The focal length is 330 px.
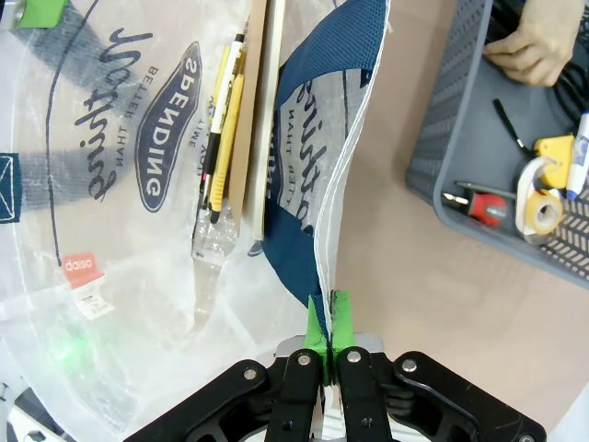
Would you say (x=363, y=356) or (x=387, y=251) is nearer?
(x=363, y=356)

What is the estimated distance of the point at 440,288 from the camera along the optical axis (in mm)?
385

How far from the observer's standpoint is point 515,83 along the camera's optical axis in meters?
0.30

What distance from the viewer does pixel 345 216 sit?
0.37m

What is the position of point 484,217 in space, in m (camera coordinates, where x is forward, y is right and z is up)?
(0.319, 0.204, 0.011)

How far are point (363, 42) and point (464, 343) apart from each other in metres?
0.43

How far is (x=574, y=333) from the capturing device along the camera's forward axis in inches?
15.90

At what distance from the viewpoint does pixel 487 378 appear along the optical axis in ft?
1.37

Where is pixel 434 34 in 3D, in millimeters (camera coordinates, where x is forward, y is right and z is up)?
(318, 162, 224)

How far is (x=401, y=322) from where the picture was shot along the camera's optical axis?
396mm

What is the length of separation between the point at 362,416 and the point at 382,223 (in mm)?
310

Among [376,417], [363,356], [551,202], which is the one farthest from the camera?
[551,202]

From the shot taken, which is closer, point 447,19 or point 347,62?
point 347,62

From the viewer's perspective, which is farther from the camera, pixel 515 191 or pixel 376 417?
pixel 515 191

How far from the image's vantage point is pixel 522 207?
31.1cm

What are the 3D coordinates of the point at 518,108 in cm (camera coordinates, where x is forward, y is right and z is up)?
(30.8, 25.9, 13.8)

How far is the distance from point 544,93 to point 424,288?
0.29 meters

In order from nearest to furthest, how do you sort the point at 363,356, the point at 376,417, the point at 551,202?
the point at 376,417 < the point at 363,356 < the point at 551,202

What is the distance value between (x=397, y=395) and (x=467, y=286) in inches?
13.82

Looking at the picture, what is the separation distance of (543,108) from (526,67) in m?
0.08

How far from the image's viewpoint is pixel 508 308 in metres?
0.39

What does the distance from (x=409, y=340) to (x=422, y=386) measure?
0.35m

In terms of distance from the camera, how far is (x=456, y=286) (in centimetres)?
38.5
